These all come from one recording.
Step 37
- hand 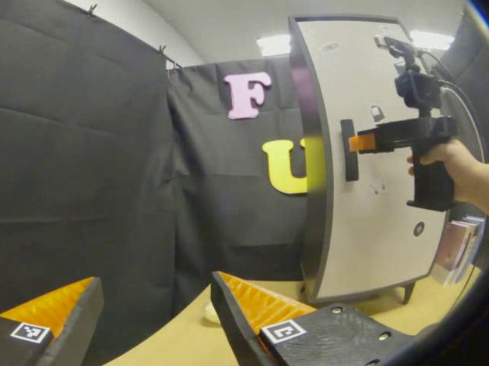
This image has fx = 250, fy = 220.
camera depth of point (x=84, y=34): 73 cm
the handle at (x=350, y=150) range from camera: 56 cm
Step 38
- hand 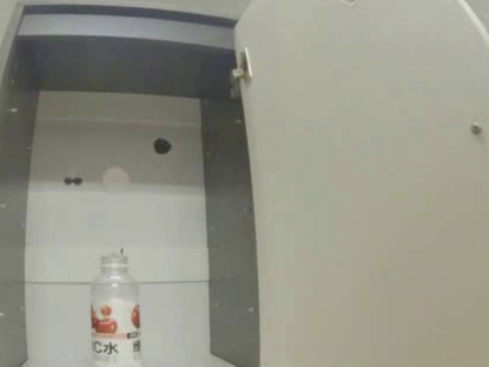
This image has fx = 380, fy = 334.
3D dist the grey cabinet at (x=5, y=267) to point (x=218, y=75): 56 cm
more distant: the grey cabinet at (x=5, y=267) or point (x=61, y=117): point (x=61, y=117)
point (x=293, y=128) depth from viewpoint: 43 cm
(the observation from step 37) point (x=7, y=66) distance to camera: 40 cm
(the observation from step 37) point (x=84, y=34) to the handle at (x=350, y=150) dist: 120 cm
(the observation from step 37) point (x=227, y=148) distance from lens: 136 cm
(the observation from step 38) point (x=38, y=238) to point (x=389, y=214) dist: 62 cm
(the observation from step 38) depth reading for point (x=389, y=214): 29 cm
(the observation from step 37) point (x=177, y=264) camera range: 124 cm
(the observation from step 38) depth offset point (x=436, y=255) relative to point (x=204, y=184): -58 cm
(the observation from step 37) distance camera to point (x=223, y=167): 132 cm
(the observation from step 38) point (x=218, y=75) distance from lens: 73 cm
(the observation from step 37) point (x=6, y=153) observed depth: 44 cm
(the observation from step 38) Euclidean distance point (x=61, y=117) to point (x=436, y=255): 77 cm
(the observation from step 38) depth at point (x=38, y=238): 63 cm
